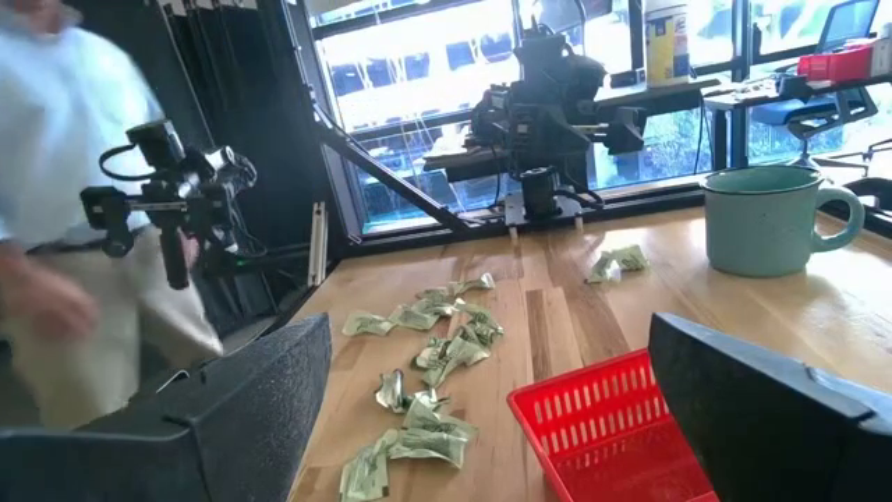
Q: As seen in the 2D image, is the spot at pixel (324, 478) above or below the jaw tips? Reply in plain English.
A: The spot at pixel (324, 478) appears below the jaw tips in the 2D image.
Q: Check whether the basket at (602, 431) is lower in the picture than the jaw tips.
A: Yes.
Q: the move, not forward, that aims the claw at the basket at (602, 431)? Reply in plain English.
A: Just 0.090 m to the right and 0.169 m down.
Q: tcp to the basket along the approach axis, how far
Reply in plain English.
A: 0.152 m ahead.
